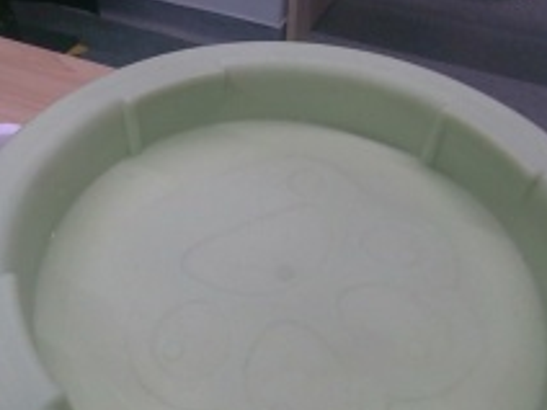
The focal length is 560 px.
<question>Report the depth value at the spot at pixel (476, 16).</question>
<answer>68.9 inches.</answer>
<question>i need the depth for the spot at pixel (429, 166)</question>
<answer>3.8 inches.</answer>
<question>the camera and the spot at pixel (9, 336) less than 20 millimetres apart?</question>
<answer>No.</answer>
